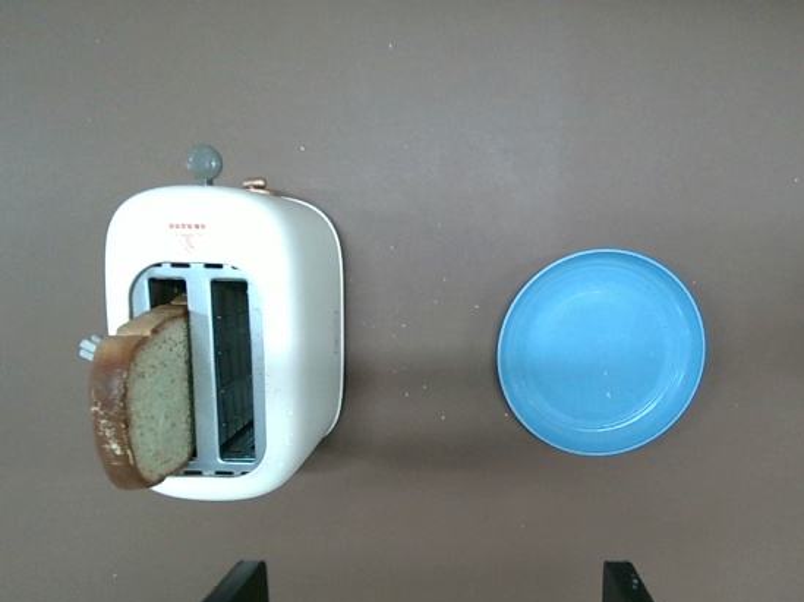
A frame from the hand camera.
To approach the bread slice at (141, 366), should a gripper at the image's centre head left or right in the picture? left
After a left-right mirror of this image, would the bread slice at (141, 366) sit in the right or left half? right
